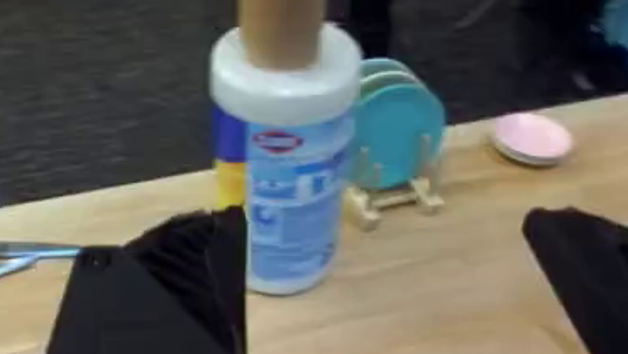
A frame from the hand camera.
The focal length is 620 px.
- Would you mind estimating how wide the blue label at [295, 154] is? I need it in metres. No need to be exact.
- 0.07 metres
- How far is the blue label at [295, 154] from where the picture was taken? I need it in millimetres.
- 434 millimetres
